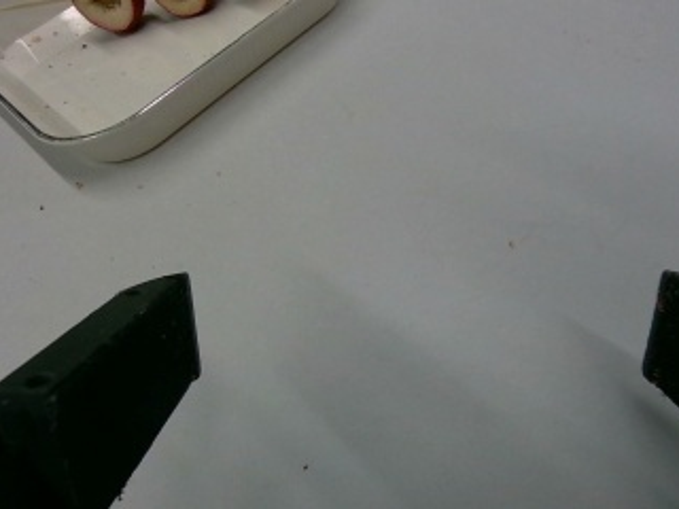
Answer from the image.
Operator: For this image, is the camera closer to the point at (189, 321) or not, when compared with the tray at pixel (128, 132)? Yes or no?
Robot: Yes
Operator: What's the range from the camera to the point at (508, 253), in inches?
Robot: The point at (508, 253) is at a depth of 4.9 in.
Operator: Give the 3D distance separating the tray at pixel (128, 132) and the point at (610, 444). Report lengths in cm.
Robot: From the tray at pixel (128, 132) to the point at (610, 444) it is 17.1 cm.
